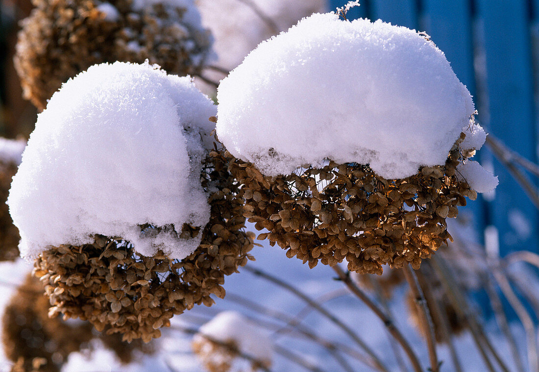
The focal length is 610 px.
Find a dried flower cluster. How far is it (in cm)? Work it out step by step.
Pixel: (354, 211)
Endpoints: (244, 209), (473, 198)
Span in pixels = sqrt((473 - 244)^2 + (209 - 198)^2) = 229 px
Actual span: about 14.3 cm
Distance = focal length * actual span / span in pixels = 610 * 14.3 / 229 = 38.1 cm
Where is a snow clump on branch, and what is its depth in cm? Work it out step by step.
Pixel: (344, 100)
Endpoints: (219, 100), (471, 97)
Span in pixels = sqrt((471 - 219)^2 + (100 - 97)^2) = 252 px
Actual span: about 15.2 cm
Distance = focal length * actual span / span in pixels = 610 * 15.2 / 252 = 36.8 cm
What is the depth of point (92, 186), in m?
0.402
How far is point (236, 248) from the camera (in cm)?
42.3
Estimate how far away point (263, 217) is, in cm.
39.8
